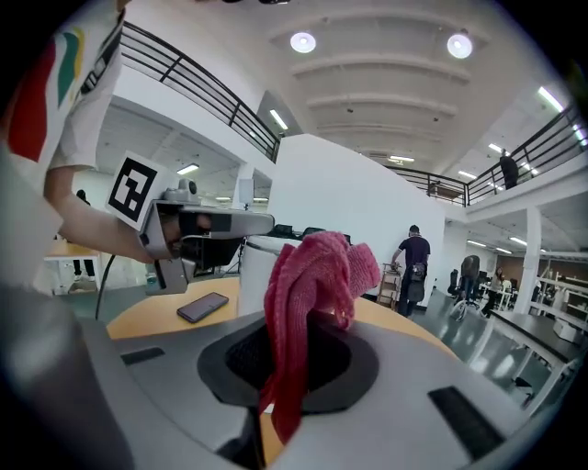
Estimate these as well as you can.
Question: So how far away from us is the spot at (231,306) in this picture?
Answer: 0.434 meters.

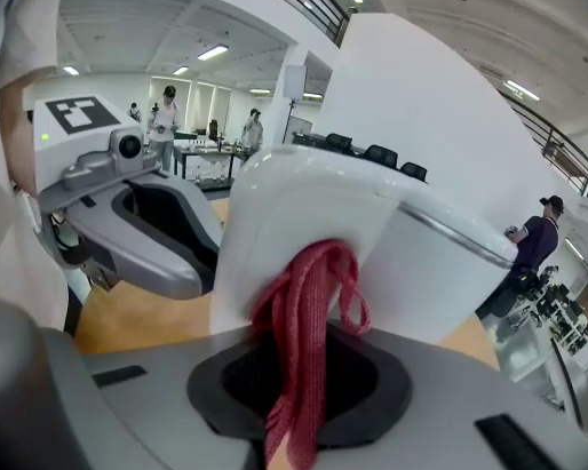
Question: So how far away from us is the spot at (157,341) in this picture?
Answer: 0.137 meters.

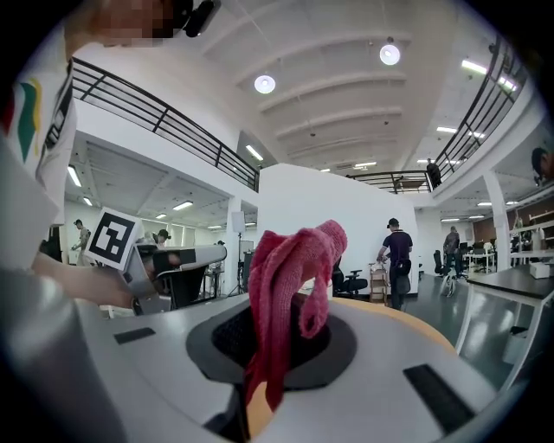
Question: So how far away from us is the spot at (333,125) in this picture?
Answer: 4.310 meters.

